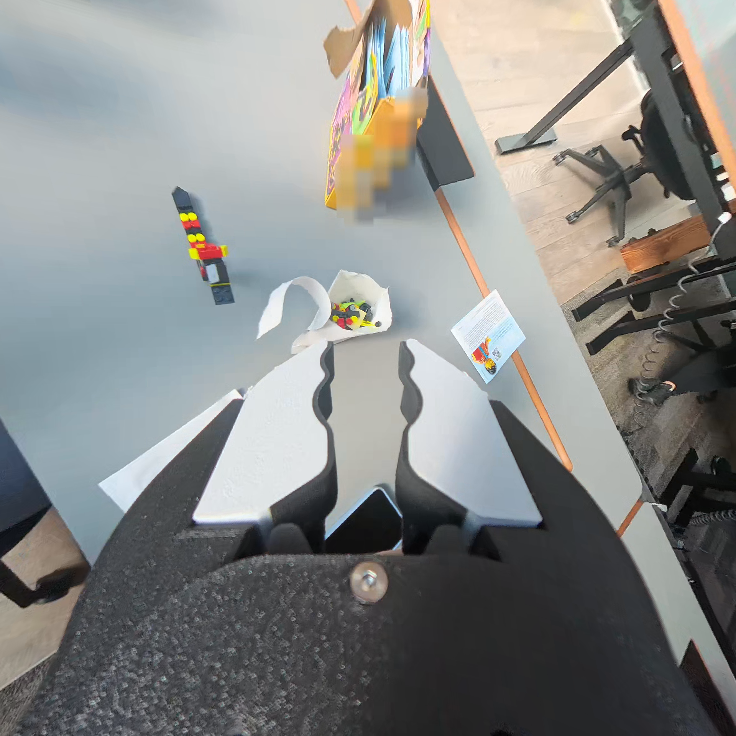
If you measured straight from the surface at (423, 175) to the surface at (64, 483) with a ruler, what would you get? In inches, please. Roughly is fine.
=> 23 inches
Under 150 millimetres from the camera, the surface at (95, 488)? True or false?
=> False
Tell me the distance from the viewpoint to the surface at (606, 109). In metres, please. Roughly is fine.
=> 2.30 metres
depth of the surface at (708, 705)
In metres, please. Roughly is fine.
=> 0.59 metres
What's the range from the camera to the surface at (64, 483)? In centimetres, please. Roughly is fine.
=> 27 centimetres
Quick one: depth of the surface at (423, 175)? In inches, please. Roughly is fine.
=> 20 inches
